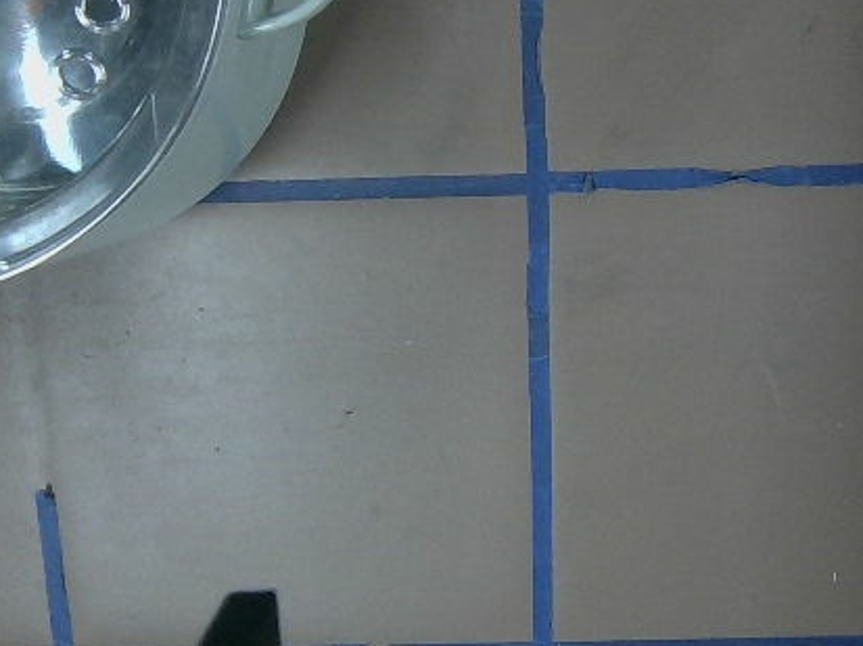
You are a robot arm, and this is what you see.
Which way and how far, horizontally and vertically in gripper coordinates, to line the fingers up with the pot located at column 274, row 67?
left: 99mm, up: 110mm
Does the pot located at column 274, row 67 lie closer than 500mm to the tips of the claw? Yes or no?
yes
